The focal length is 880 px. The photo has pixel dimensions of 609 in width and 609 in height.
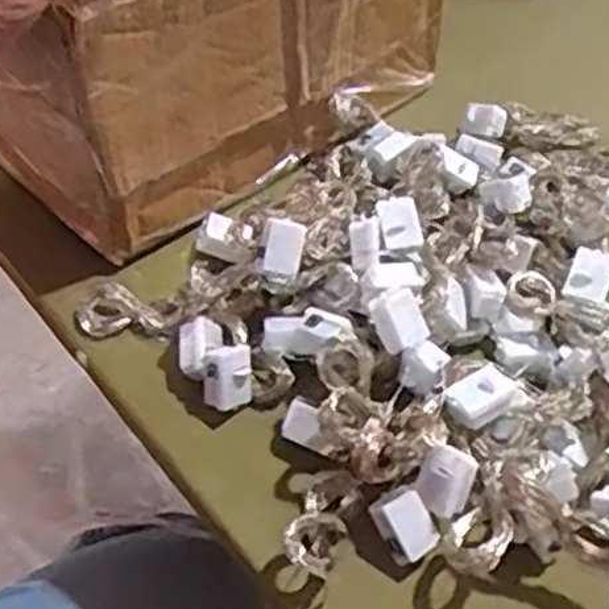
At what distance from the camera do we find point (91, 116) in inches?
15.52

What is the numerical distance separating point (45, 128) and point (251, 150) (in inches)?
4.71

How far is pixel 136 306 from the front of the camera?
0.44 meters

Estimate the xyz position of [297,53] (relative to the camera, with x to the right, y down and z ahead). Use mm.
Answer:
(-4, -139, 478)

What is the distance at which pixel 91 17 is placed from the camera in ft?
1.22

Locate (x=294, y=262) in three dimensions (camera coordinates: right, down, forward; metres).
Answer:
(-0.005, -0.020, 0.425)

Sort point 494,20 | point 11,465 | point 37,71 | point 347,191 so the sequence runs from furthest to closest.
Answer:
point 11,465 > point 494,20 > point 347,191 > point 37,71

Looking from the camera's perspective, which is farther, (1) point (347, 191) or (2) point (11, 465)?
(2) point (11, 465)

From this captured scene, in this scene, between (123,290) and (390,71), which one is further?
(390,71)

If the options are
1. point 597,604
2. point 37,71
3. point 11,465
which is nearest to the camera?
point 597,604

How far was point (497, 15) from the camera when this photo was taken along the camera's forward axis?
2.234ft

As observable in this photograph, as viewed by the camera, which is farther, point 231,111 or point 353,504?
point 231,111

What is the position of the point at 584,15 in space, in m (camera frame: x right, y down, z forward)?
(0.228, -0.235, 0.700)

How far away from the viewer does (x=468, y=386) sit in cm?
39.0

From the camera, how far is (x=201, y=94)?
1.467 ft

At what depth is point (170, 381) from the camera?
42.3cm

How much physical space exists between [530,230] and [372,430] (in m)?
0.18

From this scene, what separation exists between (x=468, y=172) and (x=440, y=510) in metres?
0.22

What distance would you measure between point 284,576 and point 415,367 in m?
0.11

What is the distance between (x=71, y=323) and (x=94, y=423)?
66.9 cm

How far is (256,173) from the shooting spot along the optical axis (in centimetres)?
51.1

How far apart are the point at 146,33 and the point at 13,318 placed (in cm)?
91.0

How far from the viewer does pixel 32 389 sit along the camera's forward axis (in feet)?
3.57
